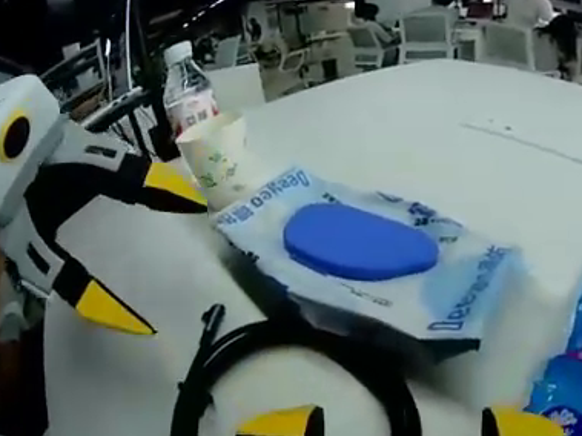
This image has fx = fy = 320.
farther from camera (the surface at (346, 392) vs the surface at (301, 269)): the surface at (301, 269)
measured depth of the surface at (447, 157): 12.2 inches
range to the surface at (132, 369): 7.7 inches
